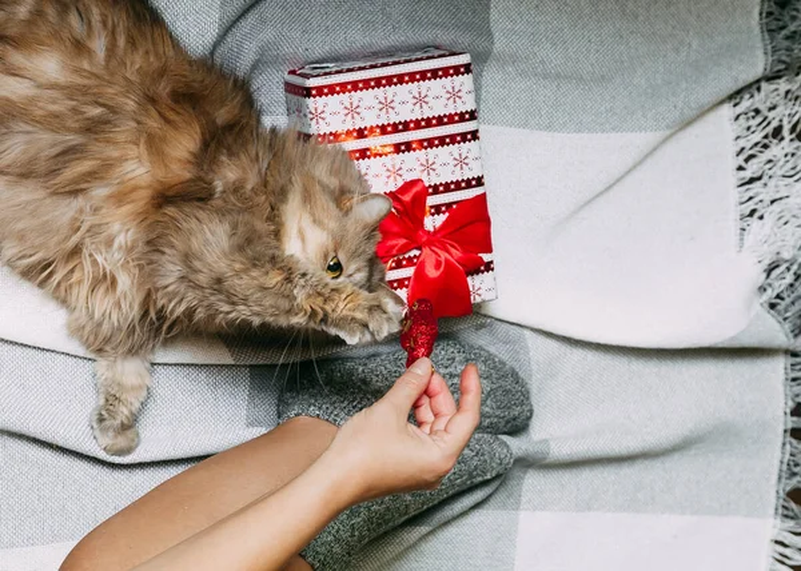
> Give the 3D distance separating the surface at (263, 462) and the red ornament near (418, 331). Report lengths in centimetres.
17.5 centimeters.
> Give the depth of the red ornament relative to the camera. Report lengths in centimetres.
113.9 centimeters.
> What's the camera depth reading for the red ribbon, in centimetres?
119.0 centimeters.
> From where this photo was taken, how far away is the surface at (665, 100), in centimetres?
127.7 centimeters.
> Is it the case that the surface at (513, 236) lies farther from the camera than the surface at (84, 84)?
Yes.
